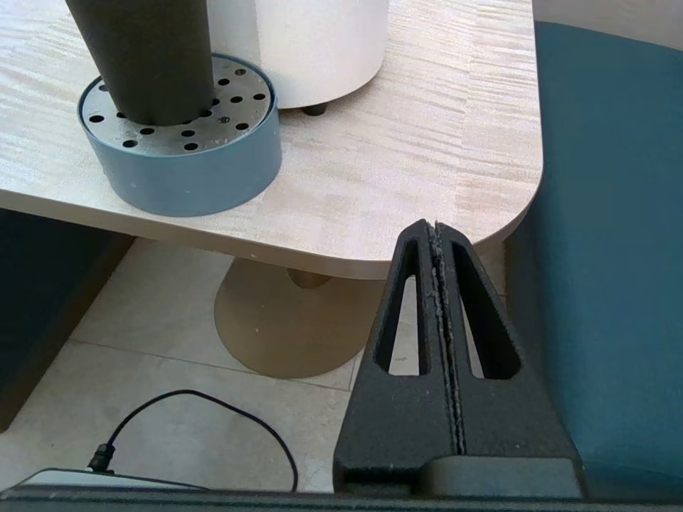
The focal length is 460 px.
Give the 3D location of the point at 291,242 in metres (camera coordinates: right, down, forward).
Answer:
(-0.031, -0.008, 0.300)

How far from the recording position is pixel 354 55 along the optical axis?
357 mm

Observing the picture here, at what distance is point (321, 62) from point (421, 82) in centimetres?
12.0

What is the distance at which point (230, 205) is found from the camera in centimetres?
31.4

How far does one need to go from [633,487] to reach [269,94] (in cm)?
64.4

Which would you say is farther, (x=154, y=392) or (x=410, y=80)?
(x=154, y=392)

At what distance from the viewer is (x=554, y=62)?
42.05 inches

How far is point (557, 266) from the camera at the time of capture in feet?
2.312

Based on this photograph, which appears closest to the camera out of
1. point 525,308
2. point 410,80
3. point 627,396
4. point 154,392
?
point 410,80

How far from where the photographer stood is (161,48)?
0.842ft

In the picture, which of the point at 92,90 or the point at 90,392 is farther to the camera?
the point at 90,392

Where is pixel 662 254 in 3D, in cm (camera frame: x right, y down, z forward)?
(53.1, -0.2, 70.0)

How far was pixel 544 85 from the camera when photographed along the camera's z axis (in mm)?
997

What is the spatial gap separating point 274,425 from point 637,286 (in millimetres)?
722

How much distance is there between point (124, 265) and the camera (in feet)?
3.929

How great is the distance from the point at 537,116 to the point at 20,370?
100.9 centimetres

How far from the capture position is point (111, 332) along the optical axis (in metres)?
1.083

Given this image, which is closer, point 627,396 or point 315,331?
point 627,396

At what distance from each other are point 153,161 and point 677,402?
0.663 meters

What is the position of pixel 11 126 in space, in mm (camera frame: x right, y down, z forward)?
(-241, -95, 361)

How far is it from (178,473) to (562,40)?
4.396 feet

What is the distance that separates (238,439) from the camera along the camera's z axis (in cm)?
93.3

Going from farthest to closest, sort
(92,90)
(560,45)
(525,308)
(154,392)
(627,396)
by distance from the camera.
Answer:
(560,45) > (154,392) > (525,308) > (627,396) > (92,90)
